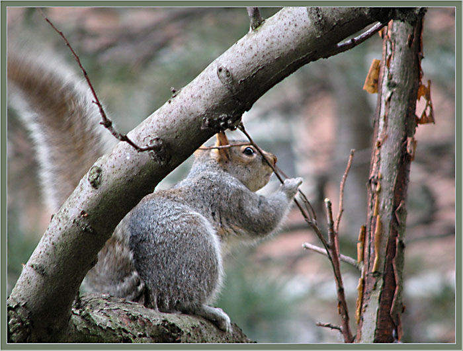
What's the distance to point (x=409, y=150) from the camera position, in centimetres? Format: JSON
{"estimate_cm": 78.7}
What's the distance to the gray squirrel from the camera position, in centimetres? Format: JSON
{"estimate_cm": 77.6}
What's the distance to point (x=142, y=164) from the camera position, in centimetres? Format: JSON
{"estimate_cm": 57.4}
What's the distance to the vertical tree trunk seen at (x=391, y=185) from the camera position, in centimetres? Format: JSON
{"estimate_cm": 78.7}
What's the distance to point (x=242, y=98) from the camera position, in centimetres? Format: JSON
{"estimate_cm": 56.0}
